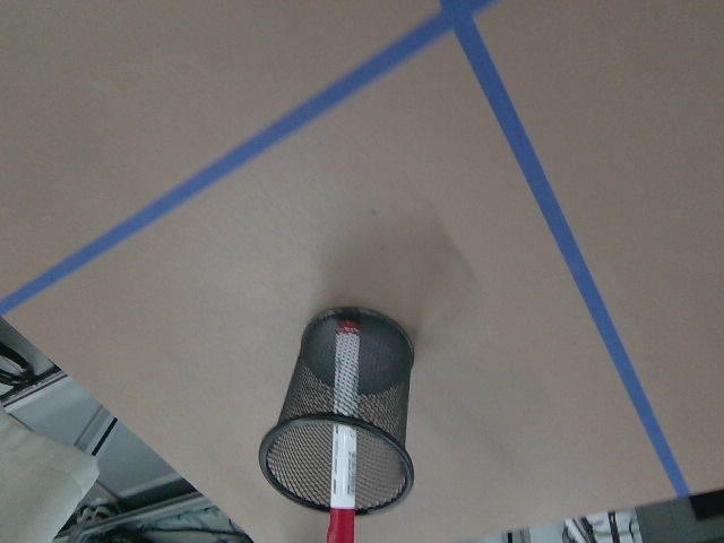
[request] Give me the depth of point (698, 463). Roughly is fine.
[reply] ~0.40 m.
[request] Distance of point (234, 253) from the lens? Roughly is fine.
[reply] ~0.37 m.
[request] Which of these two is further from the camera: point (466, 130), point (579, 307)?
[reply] Point (579, 307).
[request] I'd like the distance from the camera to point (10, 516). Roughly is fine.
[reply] ~0.85 m.
